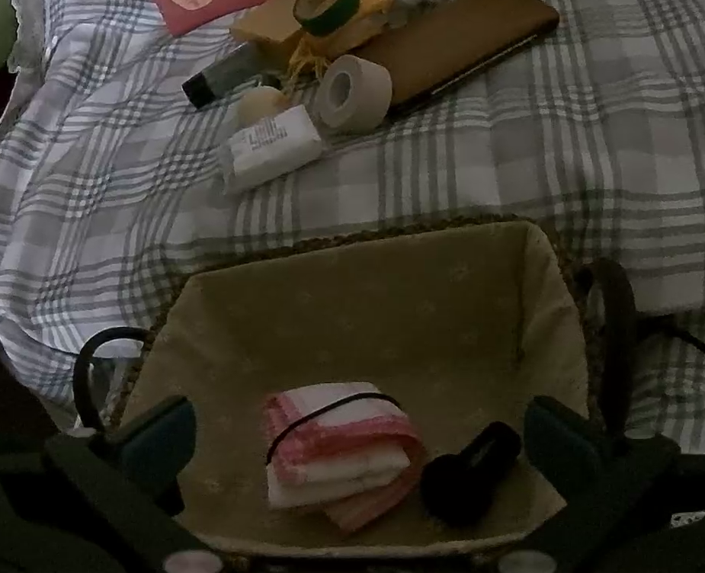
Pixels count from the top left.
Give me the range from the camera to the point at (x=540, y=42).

0.369 m

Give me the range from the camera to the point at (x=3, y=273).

0.407 m

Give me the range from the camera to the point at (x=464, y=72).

0.359 m

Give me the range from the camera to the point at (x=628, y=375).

0.202 m

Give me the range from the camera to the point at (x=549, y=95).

0.329 m

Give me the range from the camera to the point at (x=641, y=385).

0.283 m

